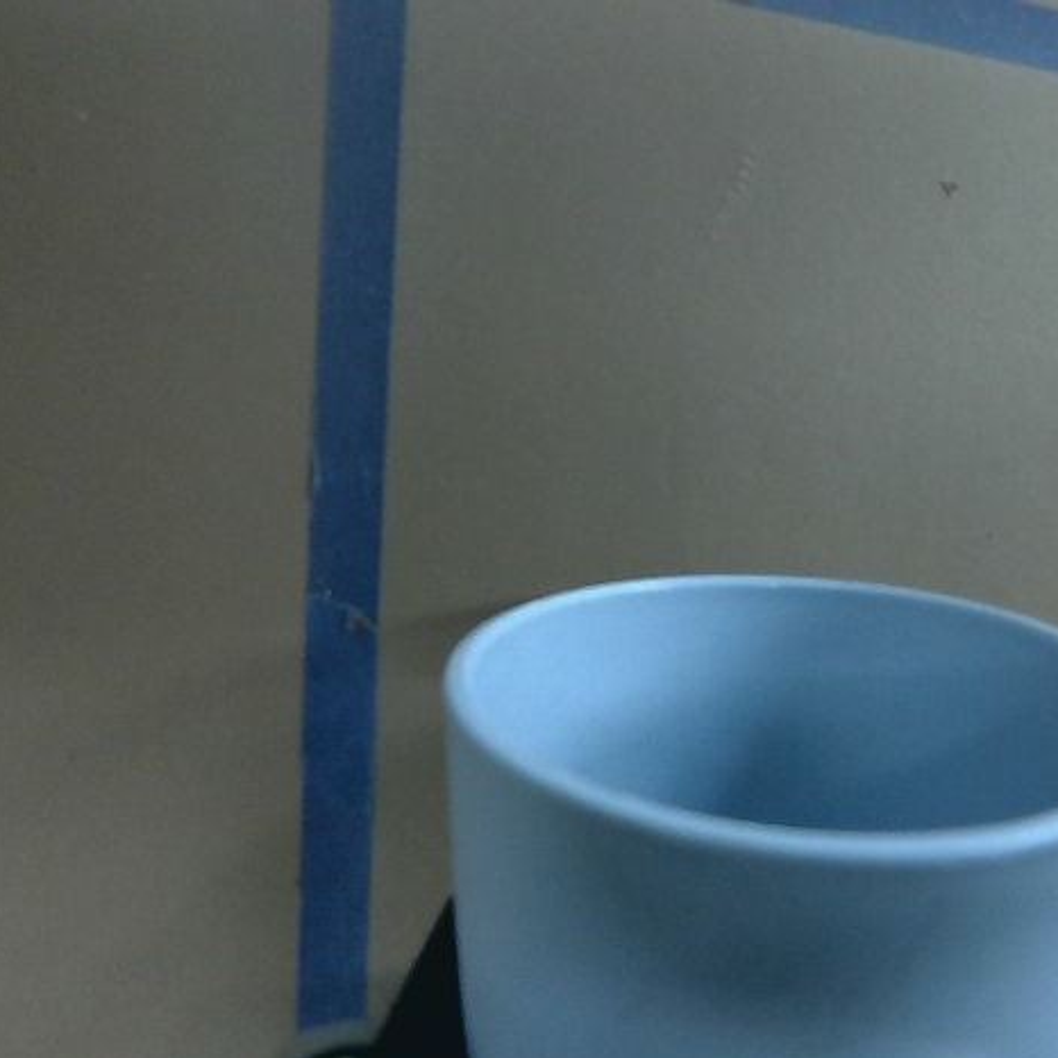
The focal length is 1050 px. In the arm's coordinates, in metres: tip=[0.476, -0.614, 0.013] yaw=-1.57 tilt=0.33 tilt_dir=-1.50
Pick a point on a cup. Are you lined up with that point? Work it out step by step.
Cup: at (861, 807)
Spot straight below the gripper: (726, 892)
Offset right in the image ~ 0.018 m
Offset up in the image ~ 0.016 m
Image right, in the arm's axes = (cos(yaw), sin(yaw)) = (cos(-1.57), sin(-1.57)) = (0.001, -1.000)
Image up, in the arm's axes = (-sin(yaw), cos(yaw)) = (1.000, 0.001)
Move = offset right * image right + offset up * image up = 0.018 * (0.001, -1.000) + 0.016 * (1.000, 0.001) = (0.016, -0.018) m
Goal = tip + move = (0.476, -0.614) + (0.016, -0.018) = (0.492, -0.632) m
Length of the move = sqrt(0.016**2 + (-0.018)**2) = 0.024 m
Lined up (within 0.02 m)? 0.024 >= 0.02, so no
